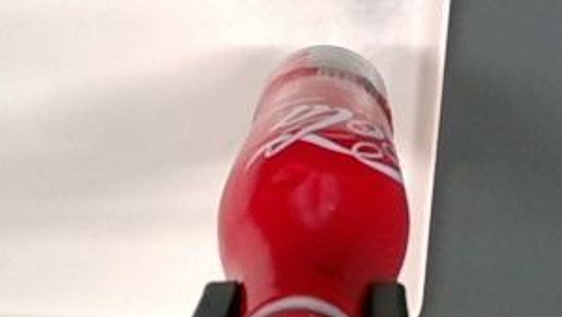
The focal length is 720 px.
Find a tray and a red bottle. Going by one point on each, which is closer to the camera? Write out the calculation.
Tray: pixel (17, 17), depth: about 34.6 cm
Red bottle: pixel (313, 207), depth: about 16.5 cm
Comparison: 16.5 < 34.6
Closer to the camera: red bottle
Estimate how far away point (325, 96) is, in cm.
22.0
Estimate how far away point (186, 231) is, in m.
0.373
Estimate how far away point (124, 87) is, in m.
0.355
